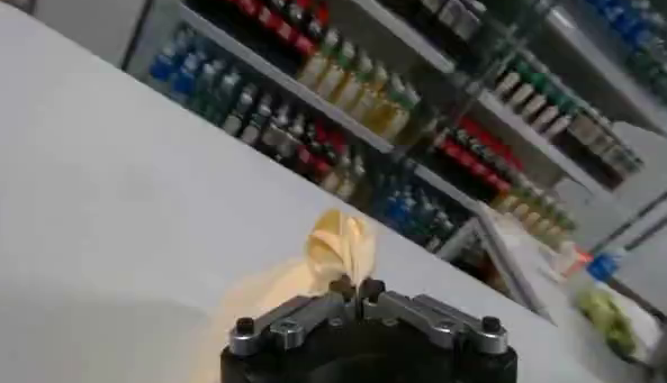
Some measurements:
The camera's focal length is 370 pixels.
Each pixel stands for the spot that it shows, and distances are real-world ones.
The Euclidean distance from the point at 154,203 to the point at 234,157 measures 179 millimeters.
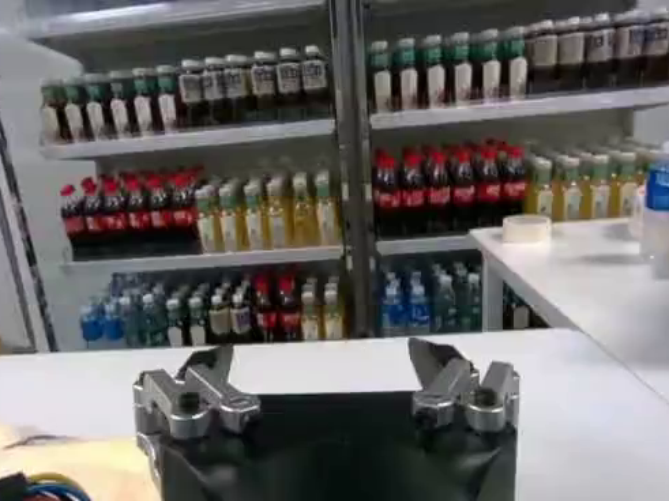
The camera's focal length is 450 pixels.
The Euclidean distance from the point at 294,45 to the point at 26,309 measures 1748 millimeters.
